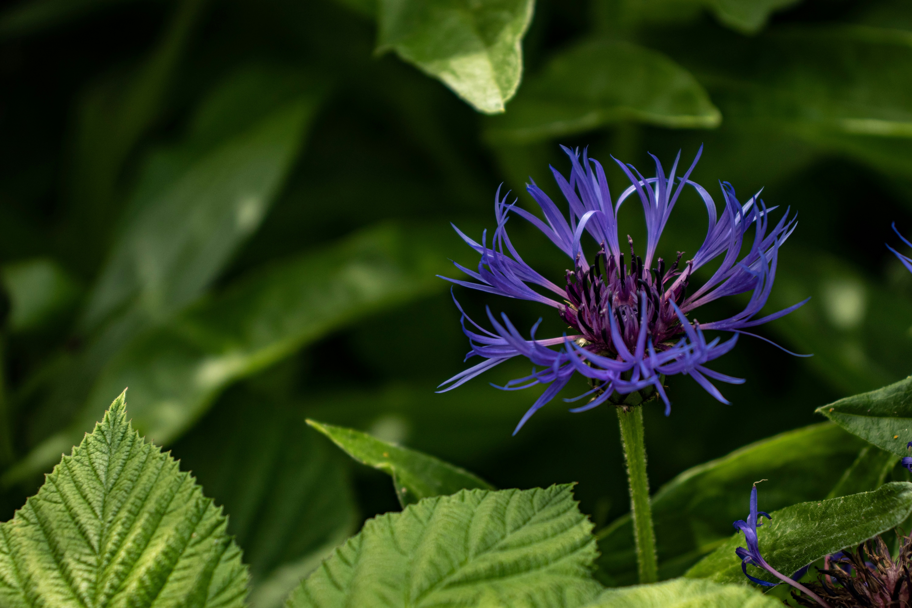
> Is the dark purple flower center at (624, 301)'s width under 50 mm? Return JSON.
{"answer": true}
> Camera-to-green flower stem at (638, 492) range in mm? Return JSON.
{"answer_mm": 166}
